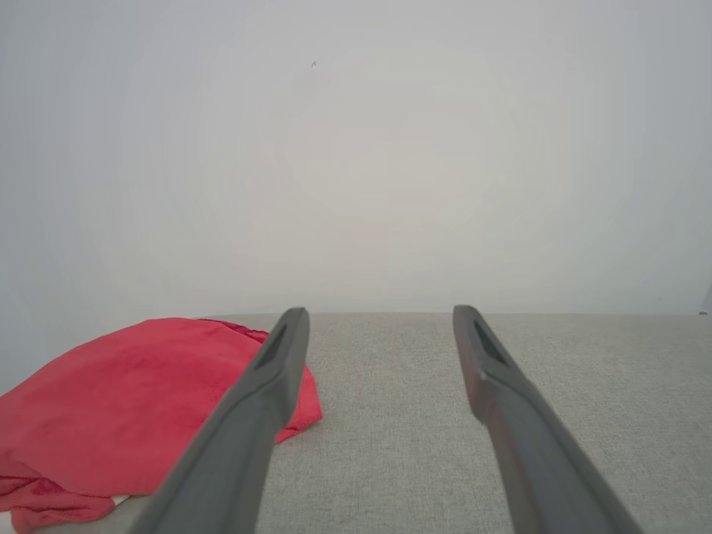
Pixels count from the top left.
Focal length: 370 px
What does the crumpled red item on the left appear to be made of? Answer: Soft woven fabric
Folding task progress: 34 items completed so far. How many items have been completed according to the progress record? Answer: 34 items
Let me know the depth of the point at (500, 124). I need it in cm. Answer: I'd say 55.1 cm.
How much distance separates the camera from the garment at (106, 416)? I need it in cm. Answer: That's 29.4 cm.
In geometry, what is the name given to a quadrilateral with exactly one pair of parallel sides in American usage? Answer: Such a quadrilateral is called a trapezoid.
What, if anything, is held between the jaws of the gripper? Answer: Nothing
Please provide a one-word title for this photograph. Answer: Cloth
What's the additional depth of the point at (632, 322) compared with the point at (412, 423)? I need it in cm. Answer: 12.1 cm farther.
